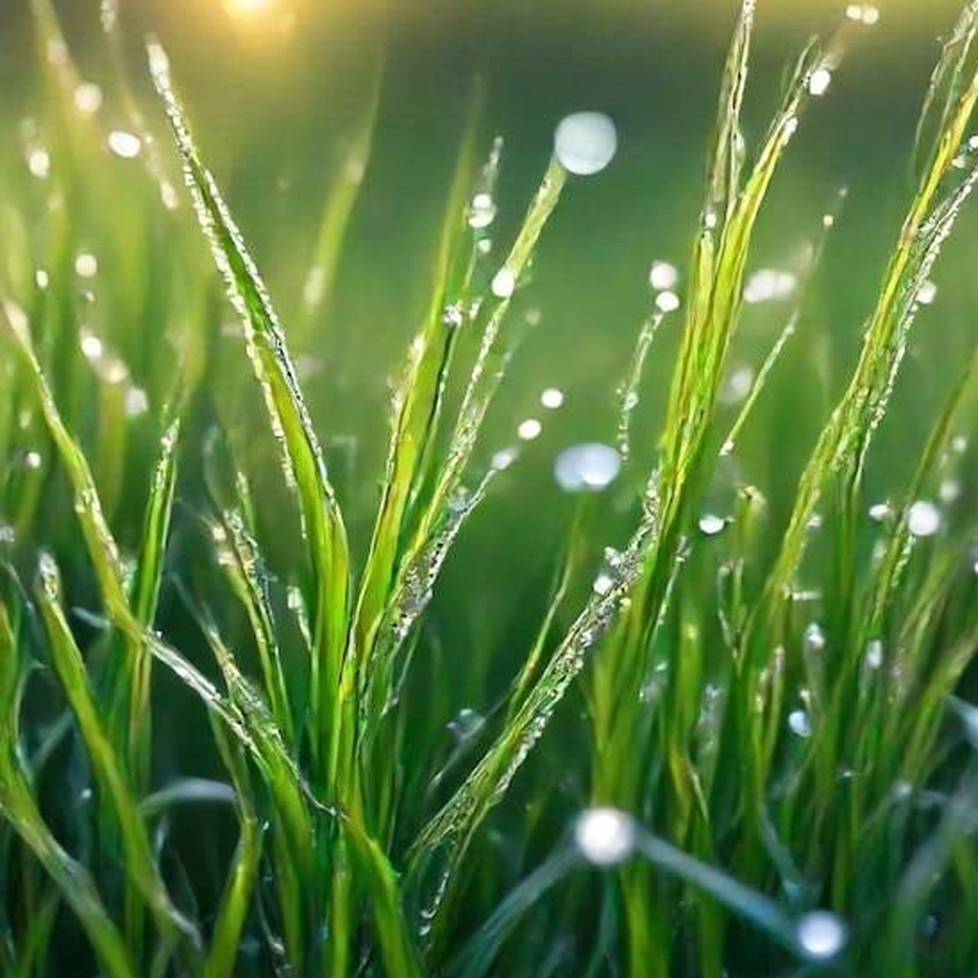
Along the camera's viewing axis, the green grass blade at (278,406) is 5.9 inches out.
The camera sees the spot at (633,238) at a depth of 6.1 inches.
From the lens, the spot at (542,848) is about 6.2 inches away.
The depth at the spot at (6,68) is 6.0 inches.
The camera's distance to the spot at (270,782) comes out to 6.0 inches.
